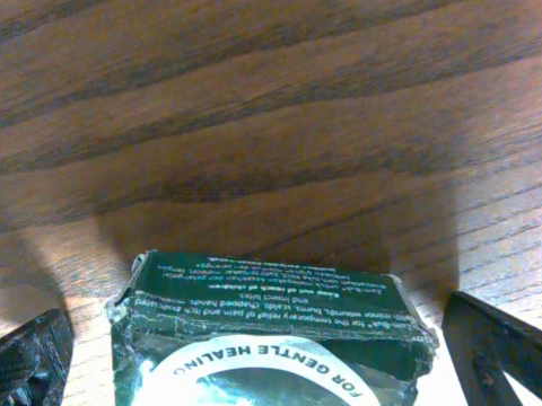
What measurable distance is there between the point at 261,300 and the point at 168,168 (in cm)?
3.6

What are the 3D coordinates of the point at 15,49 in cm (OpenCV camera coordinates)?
(-5.3, -3.2, 7.2)

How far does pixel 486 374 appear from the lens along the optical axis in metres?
0.084

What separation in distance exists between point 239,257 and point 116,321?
0.108 feet

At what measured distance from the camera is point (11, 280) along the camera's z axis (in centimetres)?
9.0

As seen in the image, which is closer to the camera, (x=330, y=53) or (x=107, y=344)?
(x=330, y=53)

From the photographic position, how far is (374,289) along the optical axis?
8.5 centimetres

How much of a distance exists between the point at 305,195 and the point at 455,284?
4.7cm

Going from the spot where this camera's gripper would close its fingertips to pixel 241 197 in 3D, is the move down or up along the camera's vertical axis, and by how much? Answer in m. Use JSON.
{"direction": "up", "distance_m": 0.036}

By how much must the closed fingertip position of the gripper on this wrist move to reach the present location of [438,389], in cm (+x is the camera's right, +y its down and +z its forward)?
(5.5, 2.0, 1.5)

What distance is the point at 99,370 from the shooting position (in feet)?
0.334

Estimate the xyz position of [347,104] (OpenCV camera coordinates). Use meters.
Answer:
(0.016, -0.021, 0.080)

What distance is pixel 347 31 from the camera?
2.94 inches

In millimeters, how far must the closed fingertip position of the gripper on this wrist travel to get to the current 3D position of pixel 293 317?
28

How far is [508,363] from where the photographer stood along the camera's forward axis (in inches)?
2.86

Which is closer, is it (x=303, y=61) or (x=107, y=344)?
(x=303, y=61)

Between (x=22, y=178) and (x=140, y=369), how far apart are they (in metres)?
0.052

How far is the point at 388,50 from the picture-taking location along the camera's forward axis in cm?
7.6

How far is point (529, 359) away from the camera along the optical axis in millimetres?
68

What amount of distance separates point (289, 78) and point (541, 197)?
66 mm

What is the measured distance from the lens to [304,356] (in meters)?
0.069

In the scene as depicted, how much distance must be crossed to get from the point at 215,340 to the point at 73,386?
6.6cm

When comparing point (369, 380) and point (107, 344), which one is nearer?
point (369, 380)

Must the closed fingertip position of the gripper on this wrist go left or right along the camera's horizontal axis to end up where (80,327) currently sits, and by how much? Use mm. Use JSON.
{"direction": "left", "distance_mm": 46}

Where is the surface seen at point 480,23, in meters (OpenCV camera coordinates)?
(0.042, -0.036, 0.076)
